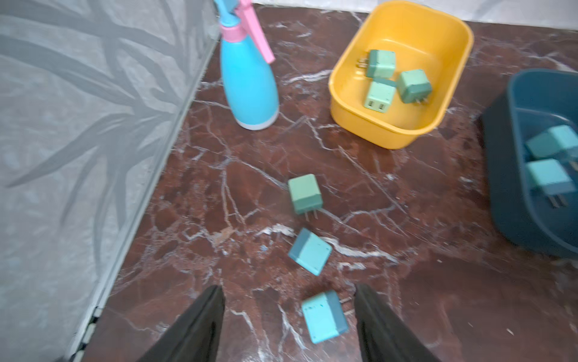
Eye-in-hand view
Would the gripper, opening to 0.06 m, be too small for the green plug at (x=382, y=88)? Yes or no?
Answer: No
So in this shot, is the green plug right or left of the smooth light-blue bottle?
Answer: Right
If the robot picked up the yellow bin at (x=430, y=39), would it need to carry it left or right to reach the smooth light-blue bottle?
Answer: Left
